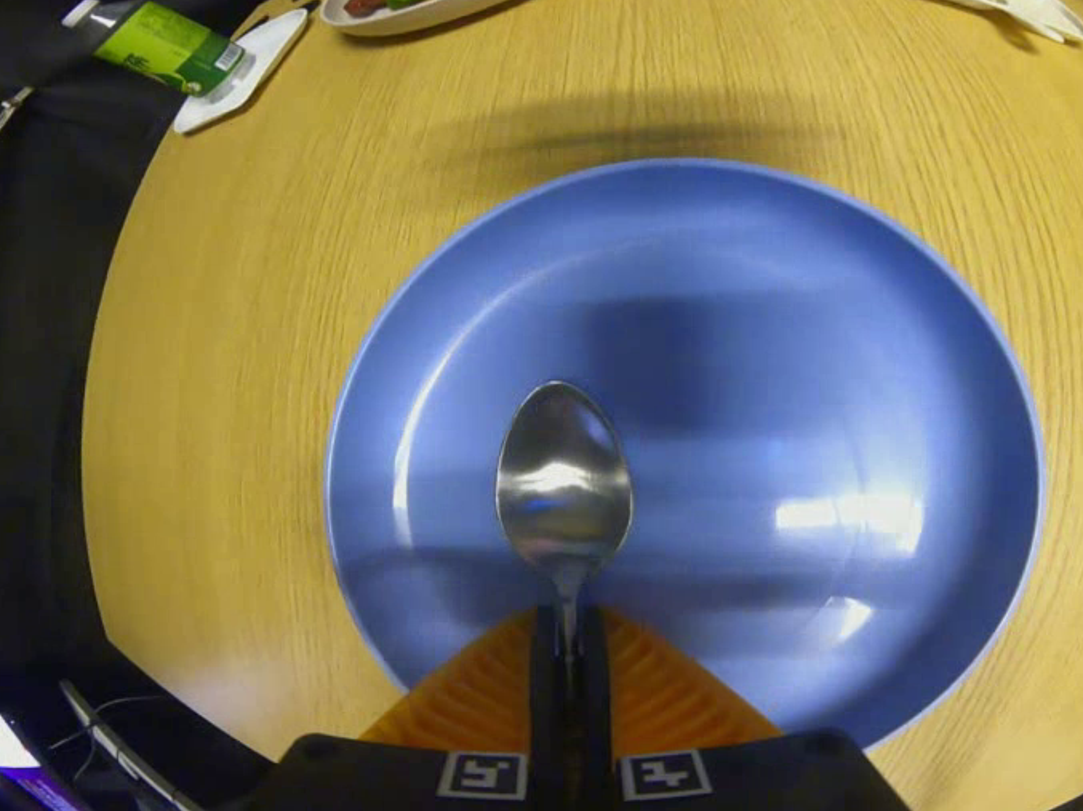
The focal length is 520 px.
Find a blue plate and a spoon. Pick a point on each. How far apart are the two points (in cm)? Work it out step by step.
Blue plate: at (787, 354), depth ≈ 14.0 cm
Spoon: at (567, 485), depth ≈ 14.6 cm
Gap in the image plane ≈ 7.6 cm
Depth gap = 14.6 - 14.0 = 0.6 cm
Straight-line distance = √(gap in the image plane² + depth gap²) = √(7.6² + 0.6²) = 7.6 cm
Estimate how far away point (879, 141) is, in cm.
14.2
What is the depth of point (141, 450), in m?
0.255
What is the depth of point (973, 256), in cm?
12.9
